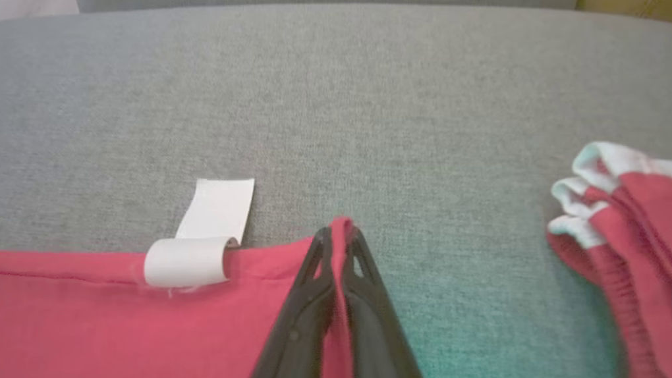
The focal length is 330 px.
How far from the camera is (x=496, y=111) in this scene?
161mm

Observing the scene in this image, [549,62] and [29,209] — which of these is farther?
[549,62]

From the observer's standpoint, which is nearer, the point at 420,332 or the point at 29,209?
the point at 420,332

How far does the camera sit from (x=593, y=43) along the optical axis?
198 mm

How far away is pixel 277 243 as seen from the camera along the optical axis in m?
0.125

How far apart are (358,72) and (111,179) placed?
0.129 m

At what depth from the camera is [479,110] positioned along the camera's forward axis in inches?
6.35

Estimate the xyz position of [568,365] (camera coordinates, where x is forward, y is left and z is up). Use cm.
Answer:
(10.5, -8.0, -6.0)

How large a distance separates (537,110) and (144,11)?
0.254 m

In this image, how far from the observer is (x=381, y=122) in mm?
156

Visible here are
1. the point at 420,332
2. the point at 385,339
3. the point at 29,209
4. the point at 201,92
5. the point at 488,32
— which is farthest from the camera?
the point at 488,32

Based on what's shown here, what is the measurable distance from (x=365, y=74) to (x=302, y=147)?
0.058m

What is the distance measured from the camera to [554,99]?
0.166 m

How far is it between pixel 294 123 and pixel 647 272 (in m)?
0.139

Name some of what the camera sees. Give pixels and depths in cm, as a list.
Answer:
- small white looped tag (201, 243): 10.7 cm

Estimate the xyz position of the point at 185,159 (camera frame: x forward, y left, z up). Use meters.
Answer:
(0.146, 0.068, 0.013)

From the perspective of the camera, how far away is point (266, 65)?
180 mm

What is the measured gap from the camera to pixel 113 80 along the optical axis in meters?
0.177
